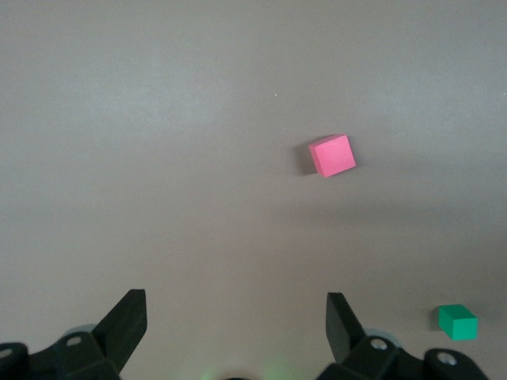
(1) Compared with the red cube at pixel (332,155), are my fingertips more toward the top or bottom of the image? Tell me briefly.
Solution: The fingertips are closer to the bottom edge than the red cube at pixel (332,155).
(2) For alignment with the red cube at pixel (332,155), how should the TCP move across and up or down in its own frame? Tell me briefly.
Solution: You'd move 144mm right and 95mm up.
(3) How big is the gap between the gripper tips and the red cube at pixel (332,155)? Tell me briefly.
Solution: Around 425mm to the red cube at pixel (332,155).
